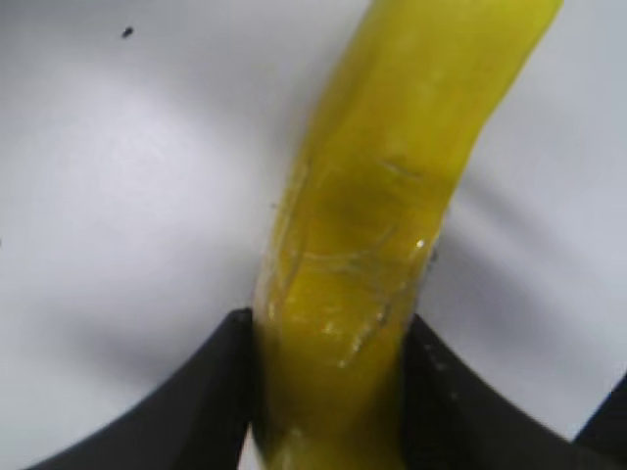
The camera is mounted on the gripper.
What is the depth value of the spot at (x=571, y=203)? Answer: 16.7 centimeters
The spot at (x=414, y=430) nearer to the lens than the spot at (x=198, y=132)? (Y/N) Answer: Y
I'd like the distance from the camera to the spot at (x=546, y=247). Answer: 16.8 centimeters
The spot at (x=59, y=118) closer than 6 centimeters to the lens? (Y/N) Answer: N
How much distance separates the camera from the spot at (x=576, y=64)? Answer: 15.6 centimeters
